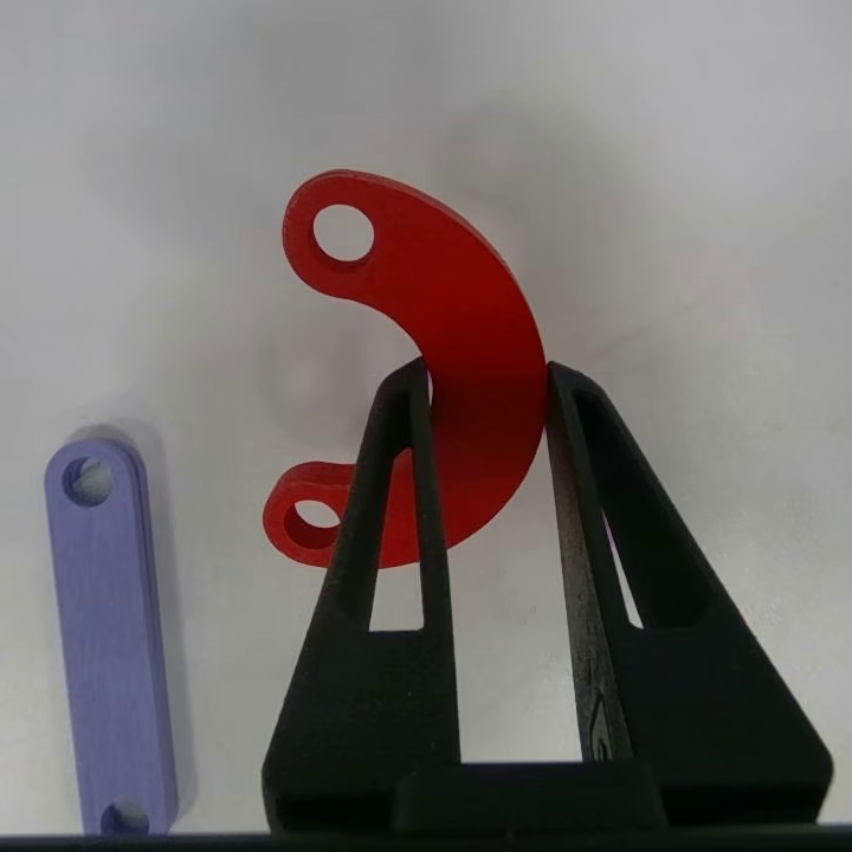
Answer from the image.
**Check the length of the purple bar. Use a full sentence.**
At full length, the purple bar measures close to 7.8 centimetres.

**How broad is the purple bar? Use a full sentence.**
The width of the purple bar is 2.0 centimetres.

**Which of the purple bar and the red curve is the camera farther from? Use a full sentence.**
In terms of distance to the camera, between the purple bar and the red curve the larger belongs to the purple bar.

